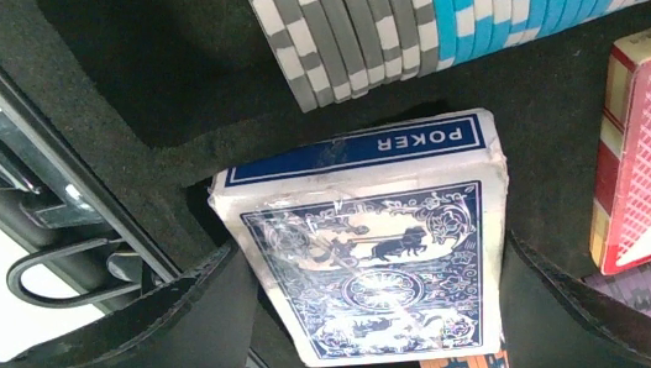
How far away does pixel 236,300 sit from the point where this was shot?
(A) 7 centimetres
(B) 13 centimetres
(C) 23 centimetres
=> (B)
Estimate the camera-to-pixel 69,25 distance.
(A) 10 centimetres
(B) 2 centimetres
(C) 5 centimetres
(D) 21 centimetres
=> (A)
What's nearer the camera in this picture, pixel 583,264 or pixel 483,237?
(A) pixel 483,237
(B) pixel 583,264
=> (A)
